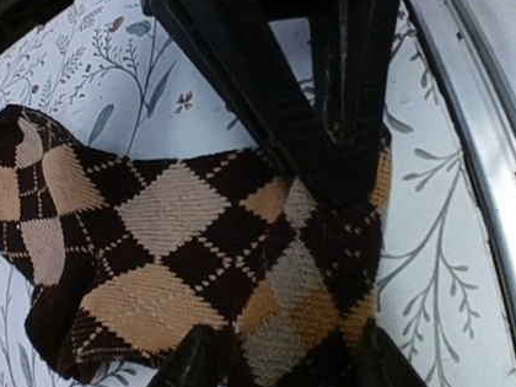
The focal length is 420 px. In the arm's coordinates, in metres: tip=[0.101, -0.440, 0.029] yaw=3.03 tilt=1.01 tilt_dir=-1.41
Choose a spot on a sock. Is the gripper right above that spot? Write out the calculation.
Sock: at (136, 251)
Spot straight below the gripper: (286, 346)
Error right in the image ≈ -0.064 m
Error up in the image ≈ 0.031 m
Image right, in the arm's axes = (cos(yaw), sin(yaw)) = (cos(3.03), sin(3.03)) = (-0.994, 0.111)
Image up, in the arm's axes = (-sin(yaw), cos(yaw)) = (-0.111, -0.994)
Move = error right × image right + error up × image up = -0.064 × (-0.994, 0.111) + 0.031 × (-0.111, -0.994) = (0.060, -0.038) m
New position = tip + move = (0.101, -0.440) + (0.060, -0.038) = (0.161, -0.478) m
Distance to move = √(0.060² + (-0.038)²) = 0.071 m
Lined up (within 0.02 m)? 0.071 ≥ 0.02, so no
